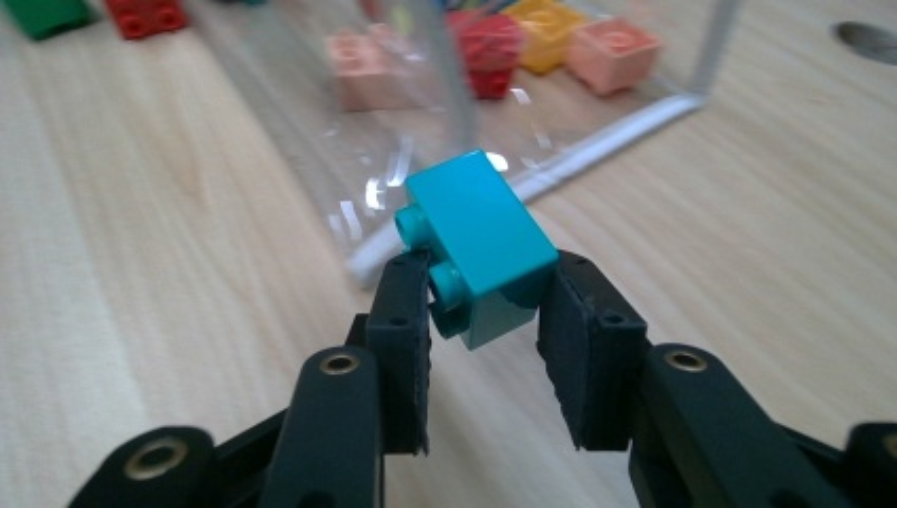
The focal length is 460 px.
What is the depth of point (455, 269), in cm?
8.8
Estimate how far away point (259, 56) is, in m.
0.230
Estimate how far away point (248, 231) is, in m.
0.170
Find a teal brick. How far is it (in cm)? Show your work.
Pixel: (483, 240)
Edges: (436, 165), (516, 326)
Size in the image = √((516 − 436)² + (326 − 165)²) = 180 px
Physical size ≈ 3.8 cm
Distance = focal length × physical size ÷ size in the image = 460 × 3.8 ÷ 180 = 9.7 cm
